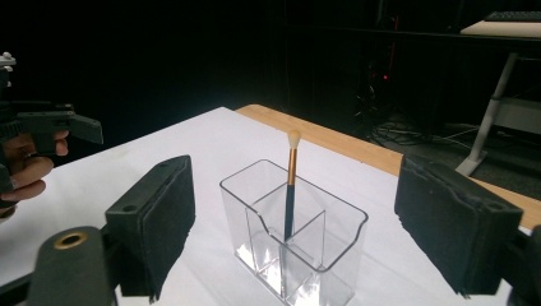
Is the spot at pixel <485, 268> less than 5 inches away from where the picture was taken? yes
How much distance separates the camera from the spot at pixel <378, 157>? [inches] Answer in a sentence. The depth of the spot at pixel <378, 157> is 19.8 inches.
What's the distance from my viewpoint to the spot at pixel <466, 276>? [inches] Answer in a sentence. The camera depth at the spot at pixel <466, 276> is 2.7 inches.
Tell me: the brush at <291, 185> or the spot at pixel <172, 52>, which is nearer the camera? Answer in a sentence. Measured from the camera, the closer of the brush at <291, 185> and the spot at pixel <172, 52> is the brush at <291, 185>.
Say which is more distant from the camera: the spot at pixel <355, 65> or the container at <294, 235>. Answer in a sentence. Between the spot at pixel <355, 65> and the container at <294, 235>, the greater distance from the camera belongs to the spot at pixel <355, 65>.
